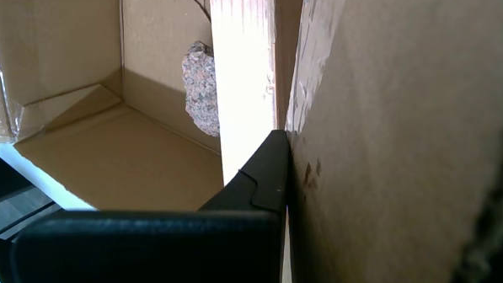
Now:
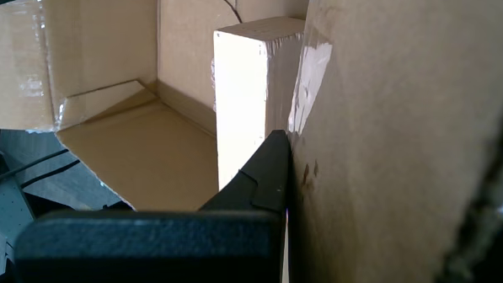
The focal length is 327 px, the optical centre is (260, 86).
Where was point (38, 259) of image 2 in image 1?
on the gripper
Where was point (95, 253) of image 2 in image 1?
on the gripper
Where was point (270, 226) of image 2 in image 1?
on the gripper
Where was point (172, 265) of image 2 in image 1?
on the gripper
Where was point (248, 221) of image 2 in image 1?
on the gripper
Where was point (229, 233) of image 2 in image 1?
on the gripper
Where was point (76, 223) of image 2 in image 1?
on the gripper
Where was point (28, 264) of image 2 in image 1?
on the gripper
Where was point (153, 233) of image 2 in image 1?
on the gripper
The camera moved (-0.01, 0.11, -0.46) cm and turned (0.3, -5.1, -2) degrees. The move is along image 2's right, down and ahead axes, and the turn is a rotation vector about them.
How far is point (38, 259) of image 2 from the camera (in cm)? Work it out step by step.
Same point in image 1: it moves with the camera, so can't triangulate
Depth by eye ≈ 3.4 cm
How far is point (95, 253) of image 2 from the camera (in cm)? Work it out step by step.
Same point in image 1: it moves with the camera, so can't triangulate
Depth by eye ≈ 3.4 cm
